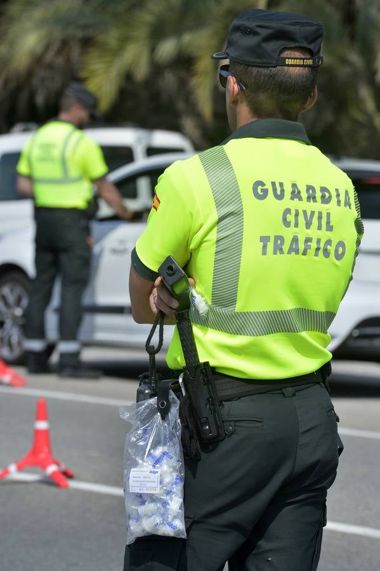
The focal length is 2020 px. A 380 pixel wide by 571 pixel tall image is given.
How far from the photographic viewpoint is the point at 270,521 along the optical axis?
173 inches

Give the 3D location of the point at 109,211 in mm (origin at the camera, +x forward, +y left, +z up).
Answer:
(17404, 695, 638)

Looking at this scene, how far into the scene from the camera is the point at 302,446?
4333mm

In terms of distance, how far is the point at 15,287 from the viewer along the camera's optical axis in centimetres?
1831

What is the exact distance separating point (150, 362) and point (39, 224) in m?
12.6

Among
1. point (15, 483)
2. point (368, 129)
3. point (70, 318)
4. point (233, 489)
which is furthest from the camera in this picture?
point (368, 129)

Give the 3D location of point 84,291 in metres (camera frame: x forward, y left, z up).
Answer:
(16.98, 0.89, -0.05)

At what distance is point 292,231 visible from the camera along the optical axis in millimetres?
4280

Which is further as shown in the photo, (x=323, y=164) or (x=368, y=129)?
(x=368, y=129)

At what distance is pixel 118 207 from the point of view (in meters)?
16.4

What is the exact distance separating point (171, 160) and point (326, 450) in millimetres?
12300

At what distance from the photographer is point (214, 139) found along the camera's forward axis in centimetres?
2974

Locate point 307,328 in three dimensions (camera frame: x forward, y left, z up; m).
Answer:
(4.39, -0.26, -0.09)

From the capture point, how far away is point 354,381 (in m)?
17.8

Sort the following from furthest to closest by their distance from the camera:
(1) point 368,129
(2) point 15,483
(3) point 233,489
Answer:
(1) point 368,129
(2) point 15,483
(3) point 233,489

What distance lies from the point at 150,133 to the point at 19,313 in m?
4.45

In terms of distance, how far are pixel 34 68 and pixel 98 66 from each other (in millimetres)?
4306

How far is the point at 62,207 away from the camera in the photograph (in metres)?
16.8

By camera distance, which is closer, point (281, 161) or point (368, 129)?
point (281, 161)

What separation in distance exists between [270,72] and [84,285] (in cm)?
1264

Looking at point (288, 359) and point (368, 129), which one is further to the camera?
point (368, 129)

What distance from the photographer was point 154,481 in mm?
4176

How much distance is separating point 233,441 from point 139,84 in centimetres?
2860
